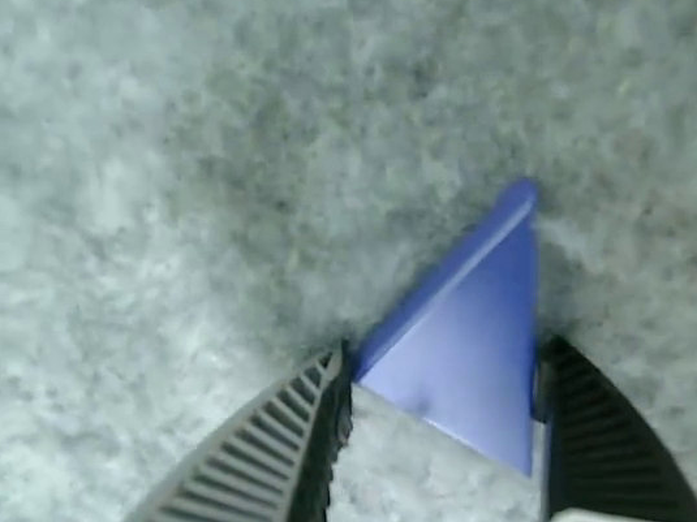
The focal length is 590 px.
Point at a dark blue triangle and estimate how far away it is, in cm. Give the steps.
Location: (474, 336)
Endpoints: (383, 321), (536, 327)
Span in the image = √((536 - 383)² + (327 - 321)²) = 153 px
Real span ≈ 2.9 cm
Depth = focal length × real span / span in the image = 590 × 2.9 / 153 = 11.2 cm
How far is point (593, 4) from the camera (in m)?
0.09
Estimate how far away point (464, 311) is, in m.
0.11
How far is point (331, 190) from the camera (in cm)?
9.9
